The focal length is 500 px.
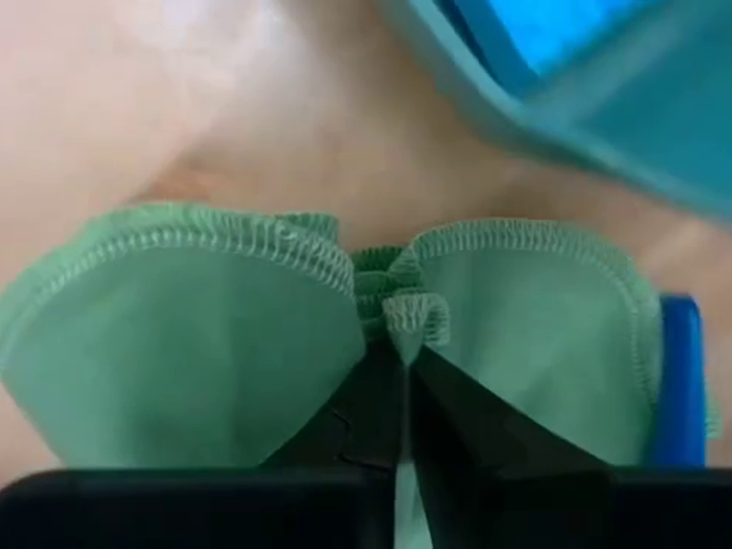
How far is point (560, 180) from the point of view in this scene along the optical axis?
106 millimetres

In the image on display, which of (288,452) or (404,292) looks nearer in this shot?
(288,452)

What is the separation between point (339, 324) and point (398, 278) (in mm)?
16

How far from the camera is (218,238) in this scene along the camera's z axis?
9.9 centimetres

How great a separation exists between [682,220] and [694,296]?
0.060ft

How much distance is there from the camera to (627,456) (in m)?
0.11

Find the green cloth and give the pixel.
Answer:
(311, 336)

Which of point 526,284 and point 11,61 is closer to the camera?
point 11,61

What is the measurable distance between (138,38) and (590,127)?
92mm

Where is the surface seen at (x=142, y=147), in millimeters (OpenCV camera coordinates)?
(-43, -24, 93)

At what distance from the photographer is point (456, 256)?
107 millimetres

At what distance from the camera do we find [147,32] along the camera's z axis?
0.09 m

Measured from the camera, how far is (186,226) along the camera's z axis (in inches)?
3.84

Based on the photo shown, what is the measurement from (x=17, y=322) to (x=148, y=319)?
2.5 cm

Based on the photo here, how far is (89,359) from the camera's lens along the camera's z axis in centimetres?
10.2

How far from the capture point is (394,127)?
0.10 m

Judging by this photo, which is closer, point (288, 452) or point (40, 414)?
point (288, 452)

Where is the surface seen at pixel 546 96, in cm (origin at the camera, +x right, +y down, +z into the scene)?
(3.8, -3.7, 10.4)
